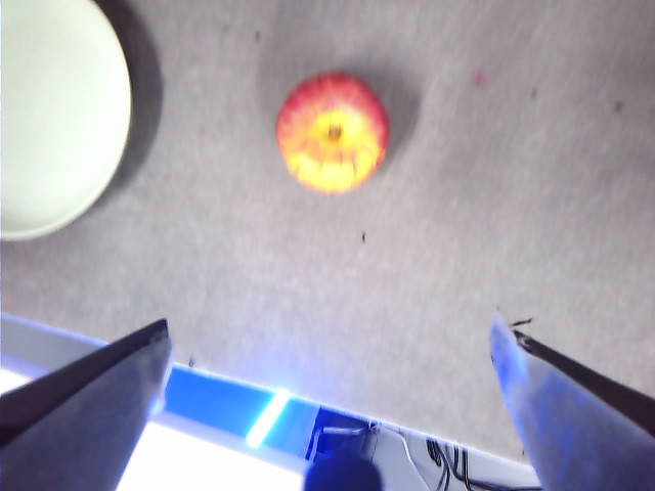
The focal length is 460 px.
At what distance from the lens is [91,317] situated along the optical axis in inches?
14.44

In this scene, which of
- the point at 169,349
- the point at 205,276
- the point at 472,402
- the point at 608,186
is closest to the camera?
the point at 169,349

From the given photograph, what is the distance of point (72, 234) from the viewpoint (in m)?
0.366

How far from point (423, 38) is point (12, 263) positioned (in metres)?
0.362

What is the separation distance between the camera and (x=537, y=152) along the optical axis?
0.311 m

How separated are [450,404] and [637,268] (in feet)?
0.508

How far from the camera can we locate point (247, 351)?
350 mm

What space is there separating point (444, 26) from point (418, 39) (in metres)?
0.019

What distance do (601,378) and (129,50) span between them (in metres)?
0.374

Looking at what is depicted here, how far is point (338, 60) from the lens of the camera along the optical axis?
0.329 m

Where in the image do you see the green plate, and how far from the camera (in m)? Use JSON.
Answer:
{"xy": [51, 114], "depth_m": 0.359}

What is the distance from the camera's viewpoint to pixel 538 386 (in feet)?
0.350

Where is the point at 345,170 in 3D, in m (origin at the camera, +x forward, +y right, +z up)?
(0.271, 0.006, 0.044)

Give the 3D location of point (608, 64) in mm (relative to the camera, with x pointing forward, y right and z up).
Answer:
(302, 178, 117)

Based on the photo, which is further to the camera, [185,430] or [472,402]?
[185,430]

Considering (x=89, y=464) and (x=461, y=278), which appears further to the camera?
(x=461, y=278)

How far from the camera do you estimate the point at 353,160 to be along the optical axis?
27.1 cm

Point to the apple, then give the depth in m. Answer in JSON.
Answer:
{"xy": [333, 132], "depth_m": 0.271}

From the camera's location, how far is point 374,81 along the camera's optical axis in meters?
0.326
